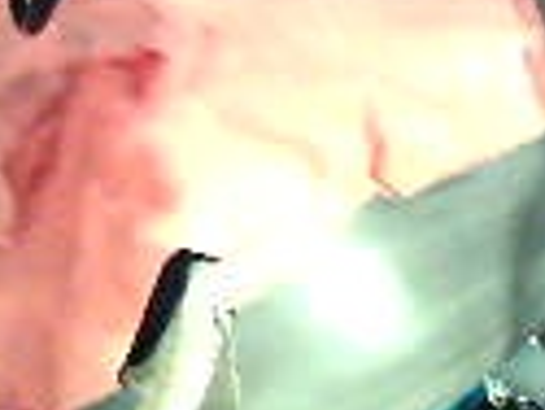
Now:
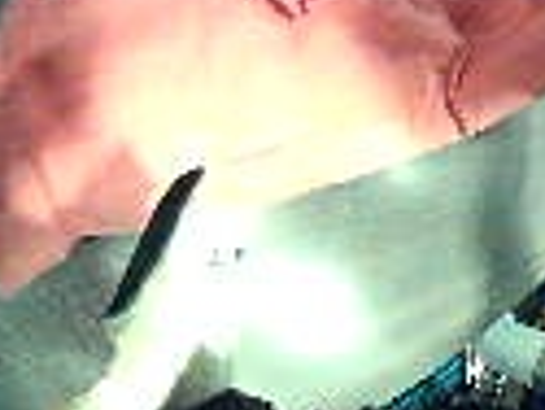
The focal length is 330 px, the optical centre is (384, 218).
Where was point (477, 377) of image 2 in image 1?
[500, 395]
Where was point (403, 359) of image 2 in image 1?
out of view
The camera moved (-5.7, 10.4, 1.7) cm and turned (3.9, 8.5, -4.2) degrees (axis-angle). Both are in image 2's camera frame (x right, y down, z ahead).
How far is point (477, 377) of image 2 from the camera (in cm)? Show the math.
Match in image 1: (500, 395)
Lens distortion: too large to triangulate
Depth ≈ 55.4 cm
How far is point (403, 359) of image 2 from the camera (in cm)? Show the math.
Match in image 1: out of view, so can't triangulate
Depth ≈ 30.6 cm
